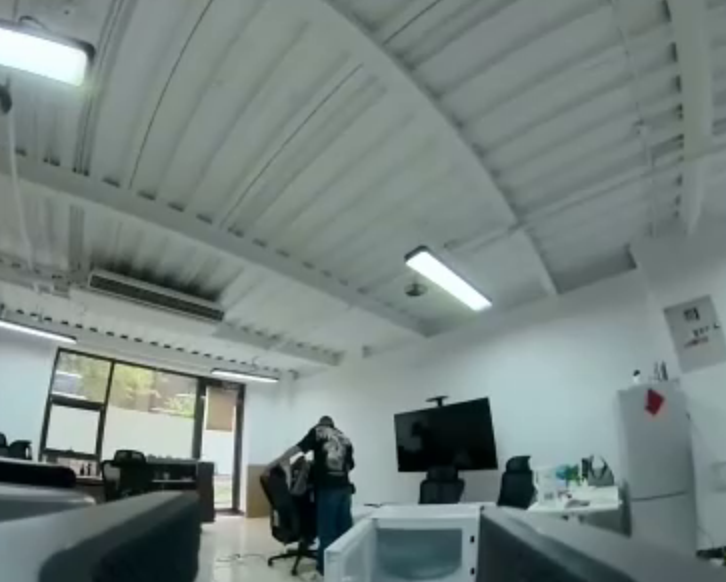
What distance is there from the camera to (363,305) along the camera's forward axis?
3516mm

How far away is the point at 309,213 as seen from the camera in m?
2.507

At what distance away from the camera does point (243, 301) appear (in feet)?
11.569

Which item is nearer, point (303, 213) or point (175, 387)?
point (303, 213)

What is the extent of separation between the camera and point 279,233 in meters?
2.677

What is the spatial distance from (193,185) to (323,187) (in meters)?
1.017

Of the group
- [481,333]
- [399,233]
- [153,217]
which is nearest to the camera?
[153,217]

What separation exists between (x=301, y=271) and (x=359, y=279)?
25.43 inches

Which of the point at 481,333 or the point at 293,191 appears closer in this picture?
the point at 293,191

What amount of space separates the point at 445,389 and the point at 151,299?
12.679ft

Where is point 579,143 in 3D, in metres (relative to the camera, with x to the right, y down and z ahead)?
(1.613, -1.147, 1.961)

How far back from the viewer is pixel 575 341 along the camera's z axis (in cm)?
312.2

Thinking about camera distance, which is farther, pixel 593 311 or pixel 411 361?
pixel 411 361

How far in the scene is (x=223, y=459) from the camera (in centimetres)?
413.6

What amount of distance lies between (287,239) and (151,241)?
1365 millimetres

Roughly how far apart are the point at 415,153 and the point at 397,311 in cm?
216.0

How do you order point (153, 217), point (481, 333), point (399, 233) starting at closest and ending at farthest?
1. point (153, 217)
2. point (399, 233)
3. point (481, 333)

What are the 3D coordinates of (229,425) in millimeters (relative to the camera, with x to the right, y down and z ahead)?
(-2261, 2222, 4460)

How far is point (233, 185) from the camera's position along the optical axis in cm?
218.6

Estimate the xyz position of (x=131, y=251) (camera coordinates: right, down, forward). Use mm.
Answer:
(-2366, -481, 2640)

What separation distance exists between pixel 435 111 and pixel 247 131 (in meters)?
1.183

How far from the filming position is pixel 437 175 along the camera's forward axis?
2257 millimetres

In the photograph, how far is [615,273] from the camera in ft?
10.308
